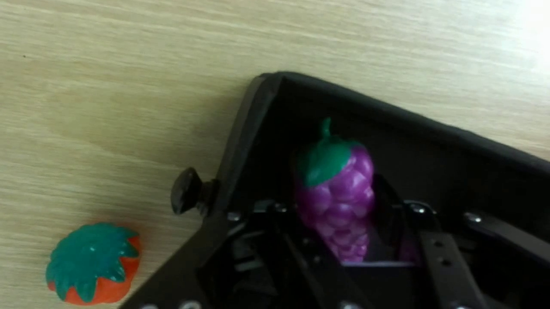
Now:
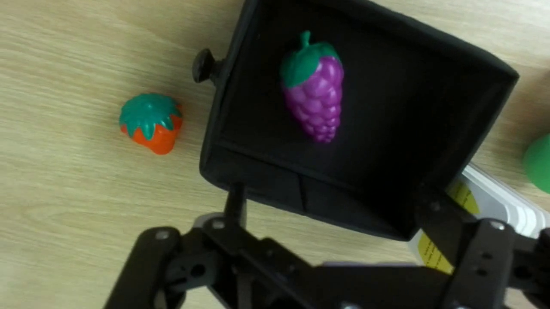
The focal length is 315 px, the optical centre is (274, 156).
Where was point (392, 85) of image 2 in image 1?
[407, 186]
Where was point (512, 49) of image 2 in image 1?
[538, 134]
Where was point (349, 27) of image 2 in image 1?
[349, 124]
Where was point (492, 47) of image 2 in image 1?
[515, 133]
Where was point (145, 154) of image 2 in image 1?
hidden
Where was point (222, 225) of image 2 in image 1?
on the gripper
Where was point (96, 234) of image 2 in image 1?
out of view
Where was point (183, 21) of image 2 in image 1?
[138, 129]
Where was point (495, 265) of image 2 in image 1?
on the gripper
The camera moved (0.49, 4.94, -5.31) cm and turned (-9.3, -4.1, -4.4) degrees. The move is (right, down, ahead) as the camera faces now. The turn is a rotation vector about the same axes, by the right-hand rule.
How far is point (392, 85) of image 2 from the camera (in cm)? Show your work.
Same point in image 1: (407, 186)
Lens distortion: small
Without the rotation = (407, 186) rotated by (9.3, 4.1, 4.4) degrees = (433, 146)
Shift in y = 146 − 85 = 61 px
Pixels from centre = 146 − 156 = -10 px
Depth = (focal length × move down − pixels from centre × move ahead) ÷ shift = (315 × 4.94 − (-10) × (-5.31)) ÷ 61 = (1556.1 − 53.1) ÷ 61 = 1503 ÷ 61 = 24.6 cm
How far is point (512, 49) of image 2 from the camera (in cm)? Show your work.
Same point in image 1: (538, 134)
Lens distortion: small
Without the rotation = (538, 134) rotated by (9.3, 4.1, 4.4) degrees = (588, 102)
Shift in x = 588 − 512 = 76 px
Pixels from centre = 588 − 274 = 314 px
Depth = (focal length × move right − pixels from centre × move ahead) ÷ shift = (315 × 0.49 − 314 × (-5.31)) ÷ 76 = (154.35 − (-1667.34)) ÷ 76 = 1821.69 ÷ 76 = 24.0 cm
